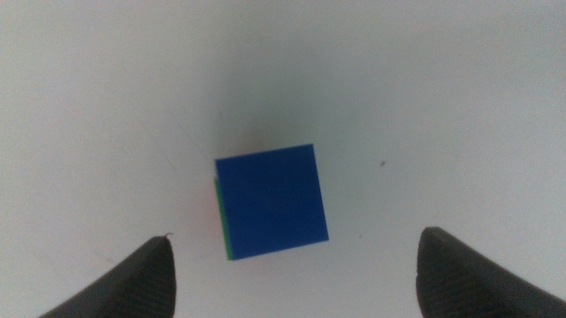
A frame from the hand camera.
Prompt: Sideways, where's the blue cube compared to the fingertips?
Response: 0.3 inches to the left

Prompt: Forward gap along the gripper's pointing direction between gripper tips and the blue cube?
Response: roughly 2.4 inches

